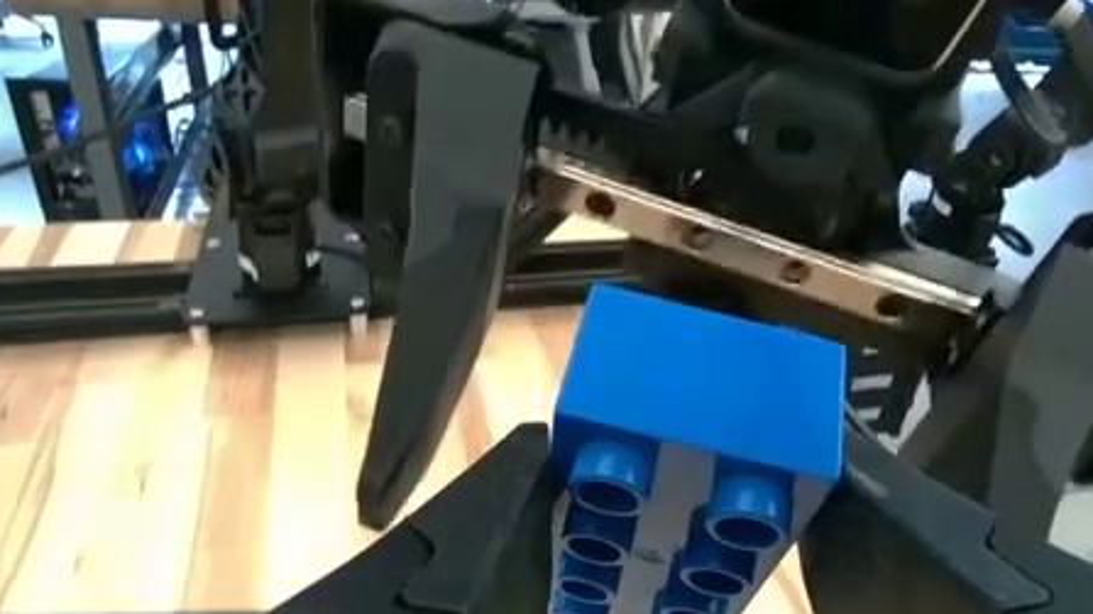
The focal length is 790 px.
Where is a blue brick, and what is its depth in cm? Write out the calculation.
Location: (698, 404)
Endpoints: (553, 450), (812, 513)
Apparent size = sqrt((812 - 553)^2 + (513 - 450)^2) = 267 px
Real size: about 3.0 cm
Depth = focal length * real size / apparent size = 790 * 3.0 / 267 = 8.9 cm
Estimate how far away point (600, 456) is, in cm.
8.7
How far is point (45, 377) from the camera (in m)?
0.504
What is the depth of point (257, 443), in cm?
47.2
